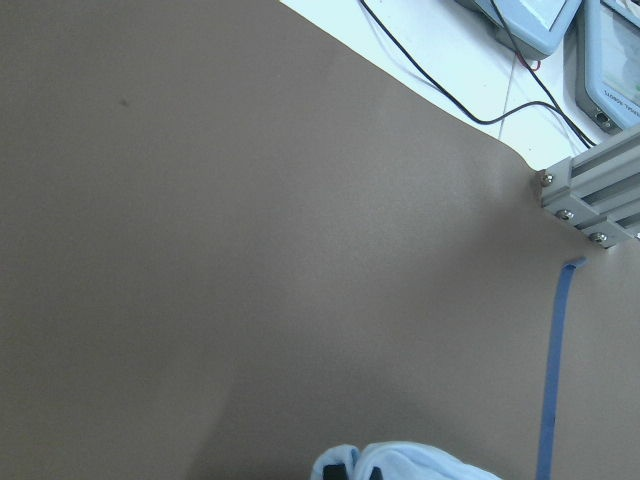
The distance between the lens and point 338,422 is 20.9 centimetres.
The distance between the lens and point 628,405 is 29.1 centimetres.
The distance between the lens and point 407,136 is 28.6 centimetres.
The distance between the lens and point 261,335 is 20.8 centimetres.
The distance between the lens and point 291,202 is 23.7 centimetres.
